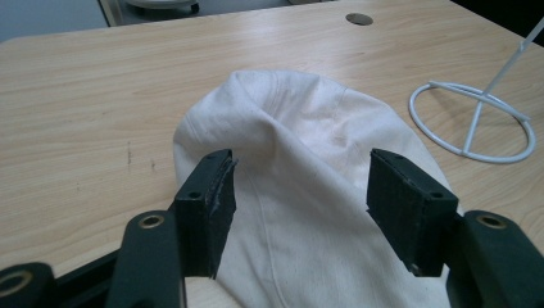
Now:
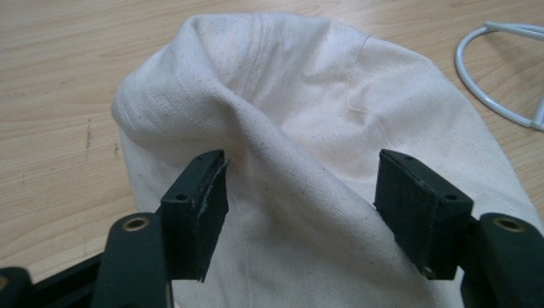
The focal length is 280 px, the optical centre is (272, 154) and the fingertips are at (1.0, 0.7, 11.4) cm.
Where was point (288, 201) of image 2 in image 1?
[303, 186]
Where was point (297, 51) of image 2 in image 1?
[298, 96]
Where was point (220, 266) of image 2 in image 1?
[245, 243]
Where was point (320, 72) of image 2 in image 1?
[313, 111]
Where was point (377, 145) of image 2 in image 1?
[355, 161]
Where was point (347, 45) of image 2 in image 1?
[331, 93]
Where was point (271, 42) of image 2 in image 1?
[283, 90]
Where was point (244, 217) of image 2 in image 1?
[265, 207]
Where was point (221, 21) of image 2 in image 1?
[251, 74]
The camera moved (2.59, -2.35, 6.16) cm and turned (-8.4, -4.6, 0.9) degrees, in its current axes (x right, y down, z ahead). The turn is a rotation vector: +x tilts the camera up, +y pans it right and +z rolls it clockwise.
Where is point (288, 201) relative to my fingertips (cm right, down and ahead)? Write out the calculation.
In image 1: (303, 186)
Lens distortion: small
Corrected for the turn = (303, 186) rotated by (8.4, 4.6, -0.9) degrees = (326, 144)
Parallax in y = 144 − 201 = -57 px
Pixels from centre = 144 − 154 = -10 px
Depth = (focal length × move down − pixels from centre × move ahead) ÷ parallax = (280 × (-2.35) − (-10) × 6.16) ÷ (-57) = (-658 − (-61.6)) ÷ (-57) = -596.4 ÷ (-57) = 10.5 cm
Right of the camera = (x − centre x) × depth ÷ focal length = (288 − 272) × 10.5 ÷ 280 = 0.6 cm
Down from the camera = (y − centre y) × depth ÷ focal length = (201 − 154) × 10.5 ÷ 280 = 1.8 cm
From the fingertips = (right, down, depth) − fingertips = (0.6, 1.8, 10.5) − (1.0, 0.7, 11.4) = (-0.4, 1.1, -0.9) cm
Is that point where the fingertips would close? yes
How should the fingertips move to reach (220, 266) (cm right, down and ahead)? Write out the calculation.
In image 1: (245, 243)
Lens distortion: small
Corrected for the turn = (245, 243) rotated by (8.4, 4.6, -0.9) degrees = (269, 199)
Parallax in y = 199 − 266 = -67 px
Pixels from centre = 199 − 154 = 45 px
Depth = (focal length × move down − pixels from centre × move ahead) ÷ parallax = (280 × (-2.35) − 45 × 6.16) ÷ (-67) = (-658 − 277.2) ÷ (-67) = -935.2 ÷ (-67) = 14.0 cm
Right of the camera = (x − centre x) × depth ÷ focal length = (220 − 272) × 14.0 ÷ 280 = -2.6 cm
Down from the camera = (y − centre y) × depth ÷ focal length = (266 − 154) × 14.0 ÷ 280 = 5.6 cm
From the fingertips = (right, down, depth) − fingertips = (-2.6, 5.6, 14.0) − (1.0, 0.7, 11.4) = (-3.6, 4.9, 2.6) cm
Is that point where the fingertips would close? no
